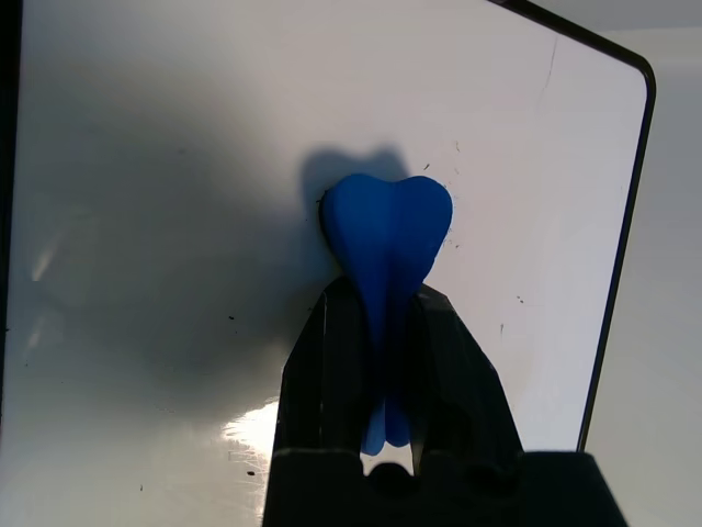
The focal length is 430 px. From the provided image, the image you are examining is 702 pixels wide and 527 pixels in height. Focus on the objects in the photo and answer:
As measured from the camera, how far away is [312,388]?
8.1 centimetres

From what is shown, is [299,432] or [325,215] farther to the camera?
[325,215]

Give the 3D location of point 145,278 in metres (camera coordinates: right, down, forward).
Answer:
(-0.050, 0.004, 0.109)

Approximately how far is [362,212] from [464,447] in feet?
0.20

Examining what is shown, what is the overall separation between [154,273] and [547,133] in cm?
14.3

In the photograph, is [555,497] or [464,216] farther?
[464,216]

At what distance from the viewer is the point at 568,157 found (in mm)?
168

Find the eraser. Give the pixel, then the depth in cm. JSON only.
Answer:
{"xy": [386, 233], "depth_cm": 11.1}

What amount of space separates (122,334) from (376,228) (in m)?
0.07

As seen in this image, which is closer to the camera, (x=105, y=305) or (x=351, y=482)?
(x=351, y=482)

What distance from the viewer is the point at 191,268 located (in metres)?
0.11

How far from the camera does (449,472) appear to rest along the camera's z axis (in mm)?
62

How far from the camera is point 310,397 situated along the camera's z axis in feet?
0.26

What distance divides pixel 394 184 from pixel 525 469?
0.07 m

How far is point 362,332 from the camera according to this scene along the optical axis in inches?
3.82

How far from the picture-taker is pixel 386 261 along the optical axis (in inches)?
4.34

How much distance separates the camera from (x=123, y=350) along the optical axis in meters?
0.11

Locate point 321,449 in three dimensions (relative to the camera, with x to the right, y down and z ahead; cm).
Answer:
(-0.4, 3.0, 6.9)
